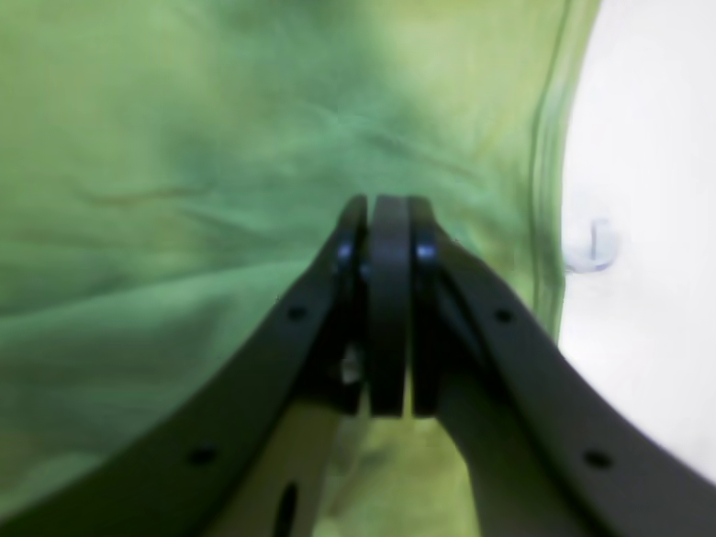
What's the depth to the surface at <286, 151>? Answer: 0.144 metres
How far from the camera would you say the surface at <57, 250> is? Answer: 0.148 metres
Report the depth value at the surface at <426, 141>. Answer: 0.139 metres
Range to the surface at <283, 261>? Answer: 0.146 metres
